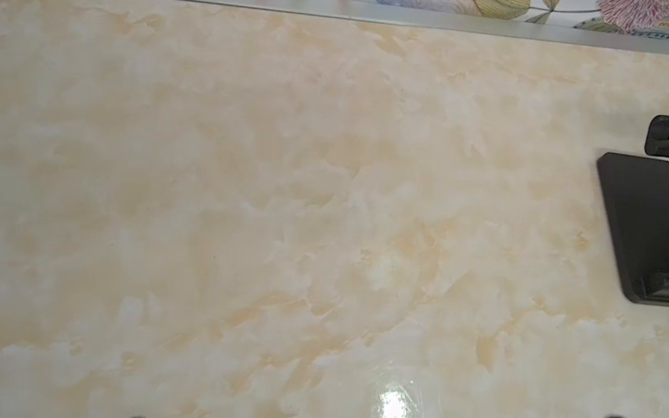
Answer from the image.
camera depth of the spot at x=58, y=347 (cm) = 27.2
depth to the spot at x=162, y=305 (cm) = 28.6
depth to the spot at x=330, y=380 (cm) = 27.8
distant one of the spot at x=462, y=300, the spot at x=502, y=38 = spot at x=502, y=38
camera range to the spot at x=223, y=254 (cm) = 30.0
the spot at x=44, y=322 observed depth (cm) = 27.6
